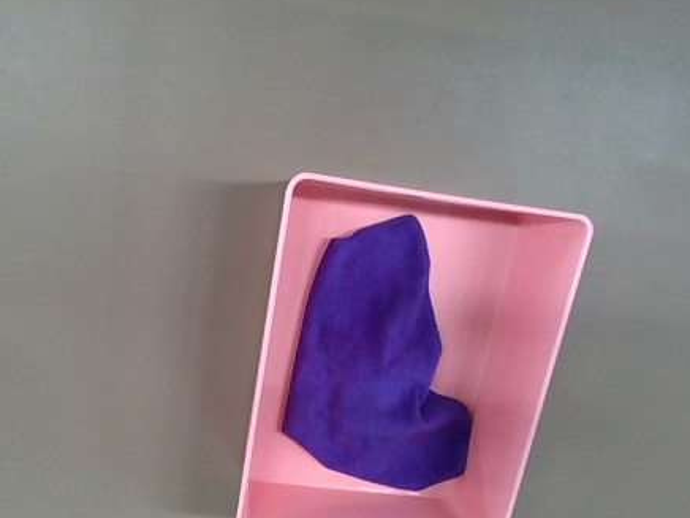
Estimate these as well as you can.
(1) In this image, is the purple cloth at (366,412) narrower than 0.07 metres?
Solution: nope
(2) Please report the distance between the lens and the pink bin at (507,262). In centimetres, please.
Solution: 57.2 centimetres
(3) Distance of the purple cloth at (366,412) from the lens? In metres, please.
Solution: 0.576 metres
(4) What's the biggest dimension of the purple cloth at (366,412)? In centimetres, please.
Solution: 25.4 centimetres
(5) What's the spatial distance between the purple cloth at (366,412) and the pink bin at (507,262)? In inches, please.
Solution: 7.6 inches
